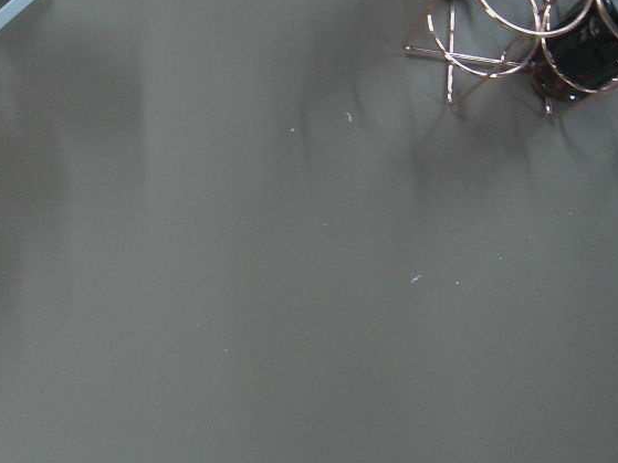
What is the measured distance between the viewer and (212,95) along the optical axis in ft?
1.271

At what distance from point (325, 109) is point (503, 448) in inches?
11.53

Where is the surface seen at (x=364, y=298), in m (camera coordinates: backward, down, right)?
(-0.386, 0.051, 0.042)

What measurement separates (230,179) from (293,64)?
104mm

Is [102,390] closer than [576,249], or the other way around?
[102,390]

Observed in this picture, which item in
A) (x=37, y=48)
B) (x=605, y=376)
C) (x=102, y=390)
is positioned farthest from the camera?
(x=605, y=376)

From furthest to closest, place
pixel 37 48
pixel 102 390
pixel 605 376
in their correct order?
pixel 605 376 → pixel 37 48 → pixel 102 390

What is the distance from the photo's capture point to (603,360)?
41.1 cm

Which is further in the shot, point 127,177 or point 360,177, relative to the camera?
point 360,177

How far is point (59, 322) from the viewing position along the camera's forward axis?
0.349 metres

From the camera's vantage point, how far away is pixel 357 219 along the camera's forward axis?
39.3 cm

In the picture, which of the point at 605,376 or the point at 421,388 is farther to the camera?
the point at 605,376

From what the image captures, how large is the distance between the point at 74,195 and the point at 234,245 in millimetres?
117

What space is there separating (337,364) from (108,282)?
0.173m

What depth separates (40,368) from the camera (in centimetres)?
34.3

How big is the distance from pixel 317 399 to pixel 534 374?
17.3 centimetres

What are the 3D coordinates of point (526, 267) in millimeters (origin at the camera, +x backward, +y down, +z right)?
(-411, 29, 175)

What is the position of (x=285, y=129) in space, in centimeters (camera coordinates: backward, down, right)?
(-39.3, -7.8, -1.8)

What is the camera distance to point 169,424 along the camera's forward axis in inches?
13.85

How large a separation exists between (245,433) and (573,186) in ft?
1.073

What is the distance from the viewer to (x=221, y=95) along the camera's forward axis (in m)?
0.389

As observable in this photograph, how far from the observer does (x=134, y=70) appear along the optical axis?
1.248 feet

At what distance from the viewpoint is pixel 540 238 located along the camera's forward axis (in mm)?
417
